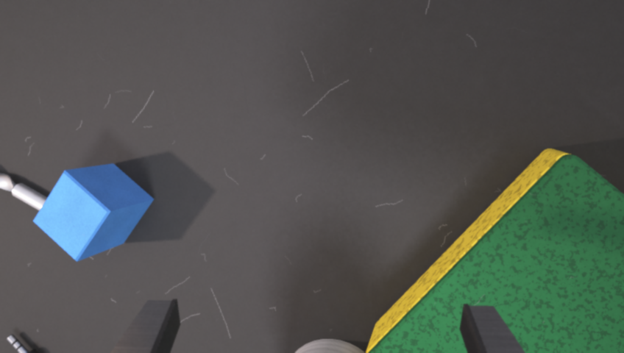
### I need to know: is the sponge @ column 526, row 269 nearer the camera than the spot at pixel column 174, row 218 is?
yep

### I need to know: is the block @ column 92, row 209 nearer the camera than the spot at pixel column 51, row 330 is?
yep

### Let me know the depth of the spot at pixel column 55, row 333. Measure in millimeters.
268 millimeters

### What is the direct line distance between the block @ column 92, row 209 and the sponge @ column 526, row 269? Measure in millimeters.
166 millimeters

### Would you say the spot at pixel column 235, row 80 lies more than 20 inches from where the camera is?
nope

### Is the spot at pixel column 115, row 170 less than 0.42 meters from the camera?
yep

